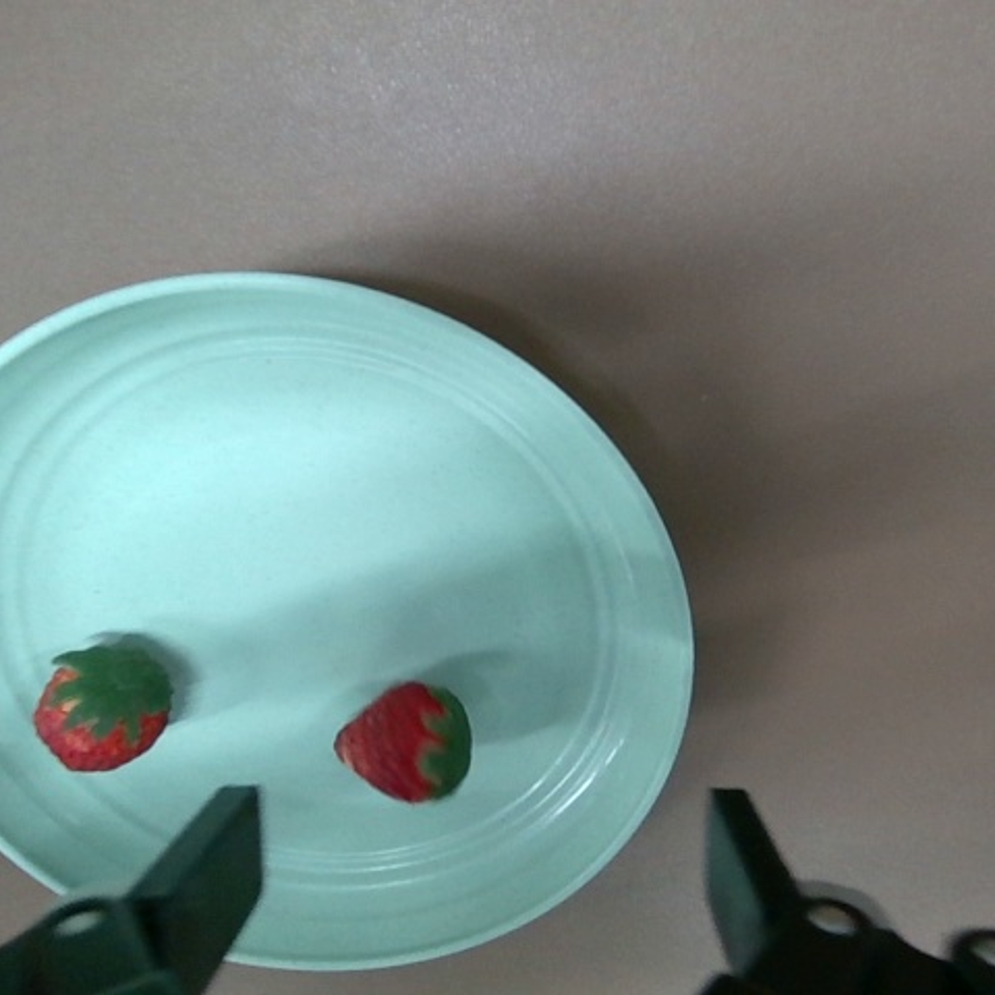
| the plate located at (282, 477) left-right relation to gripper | Left |
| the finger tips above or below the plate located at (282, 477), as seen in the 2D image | Below |
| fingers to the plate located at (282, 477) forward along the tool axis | 4.3 cm |
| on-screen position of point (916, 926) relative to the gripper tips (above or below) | Below |
